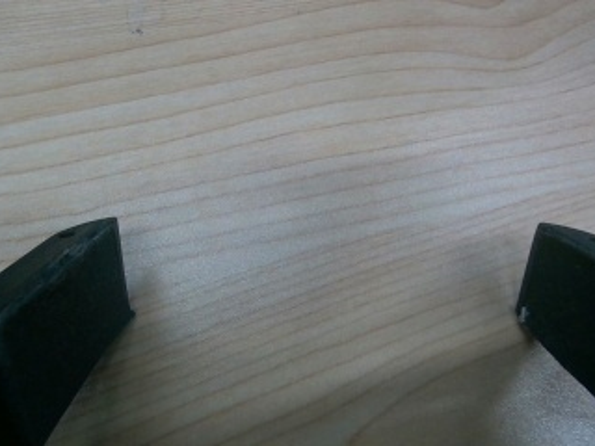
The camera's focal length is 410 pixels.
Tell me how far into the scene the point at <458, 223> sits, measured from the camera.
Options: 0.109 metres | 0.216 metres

0.109 metres

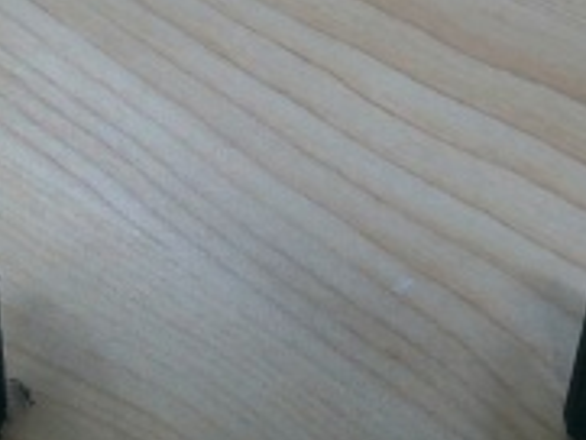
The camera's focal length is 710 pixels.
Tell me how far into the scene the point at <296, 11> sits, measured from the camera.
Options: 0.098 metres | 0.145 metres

0.145 metres

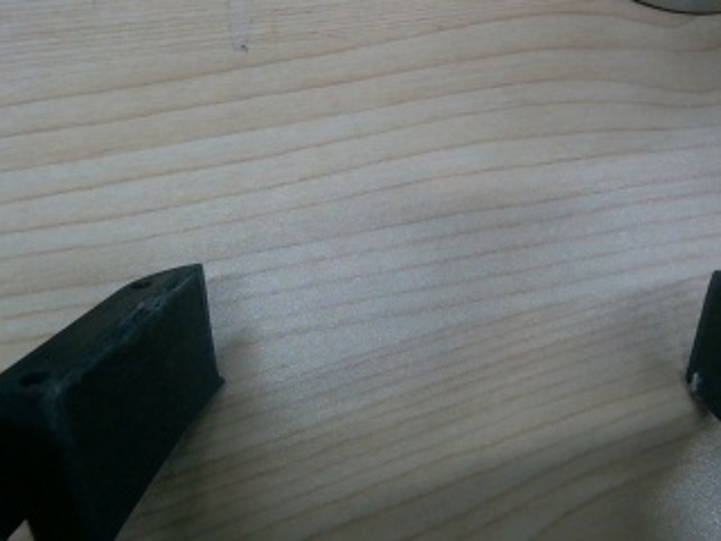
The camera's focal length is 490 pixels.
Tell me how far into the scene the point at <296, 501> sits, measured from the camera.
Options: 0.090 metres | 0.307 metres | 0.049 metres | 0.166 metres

0.090 metres

